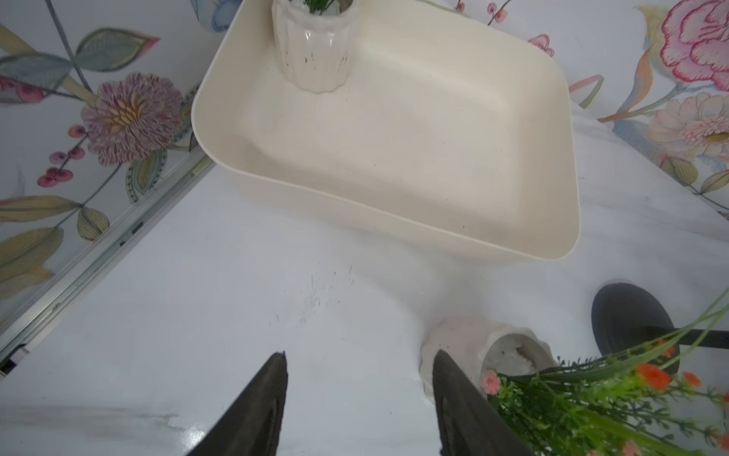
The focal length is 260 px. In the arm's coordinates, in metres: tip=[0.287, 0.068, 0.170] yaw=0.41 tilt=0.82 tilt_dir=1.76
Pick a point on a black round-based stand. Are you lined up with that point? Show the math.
Black round-based stand: at (631, 319)
Where the gripper would land, going straight down: (323, 334)
Gap right in the picture: about 0.365 m
Gap up in the picture: about 0.012 m
Picture right, in the arm's axes = (cos(yaw), sin(yaw)) = (cos(0.41), sin(0.41)) = (0.917, 0.399)
Picture up, in the arm's axes = (-sin(yaw), cos(yaw)) = (-0.399, 0.917)
Move = gap right * picture right + gap up * picture up = 0.365 * (0.917, 0.399) + 0.012 * (-0.399, 0.917) = (0.330, 0.157) m
Goal = tip + move = (0.287, 0.068) + (0.330, 0.157) = (0.617, 0.225) m
Length of the move = sqrt(0.330^2 + 0.157^2) = 0.365 m
Lined up (within 0.02 m)? 0.365 >= 0.02, so no
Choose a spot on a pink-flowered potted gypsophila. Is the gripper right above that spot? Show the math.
Pink-flowered potted gypsophila: at (593, 407)
Where the gripper would land, going straight down: (323, 334)
Gap right in the picture: about 0.137 m
Gap up in the picture: about -0.028 m
Picture right, in the arm's axes = (cos(yaw), sin(yaw)) = (cos(0.41), sin(0.41)) = (0.917, 0.399)
Picture up, in the arm's axes = (-sin(yaw), cos(yaw)) = (-0.399, 0.917)
Move = gap right * picture right + gap up * picture up = 0.137 * (0.917, 0.399) + (-0.028) * (-0.399, 0.917) = (0.137, 0.029) m
Goal = tip + move = (0.287, 0.068) + (0.137, 0.029) = (0.424, 0.097) m
Length of the move = sqrt(0.137^2 + 0.029^2) = 0.140 m
Lined up (within 0.02 m)? 0.140 >= 0.02, so no
